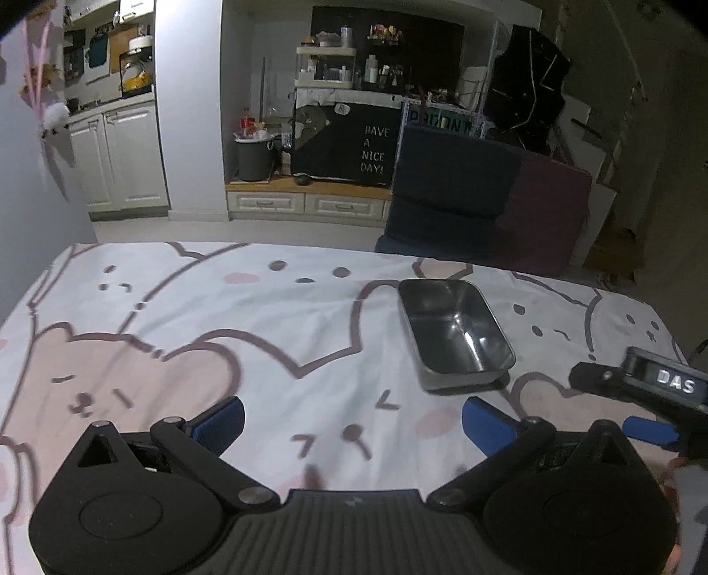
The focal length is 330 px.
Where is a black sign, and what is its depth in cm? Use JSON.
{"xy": [354, 146], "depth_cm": 172.2}
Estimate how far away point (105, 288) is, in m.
0.378
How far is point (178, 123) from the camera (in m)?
1.494
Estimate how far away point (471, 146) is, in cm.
85.9
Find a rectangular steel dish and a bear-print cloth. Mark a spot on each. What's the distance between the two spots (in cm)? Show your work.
Rectangular steel dish: at (456, 334), depth ~ 38.1 cm
Bear-print cloth: at (266, 327), depth ~ 35.9 cm
Difference in the image plane ~ 21.9 cm
Depth difference = 38.1 - 35.9 = 2.2 cm
Distance = sqrt(difference in the image plane**2 + depth difference**2) = sqrt(21.9**2 + 2.2**2) = 22.0 cm
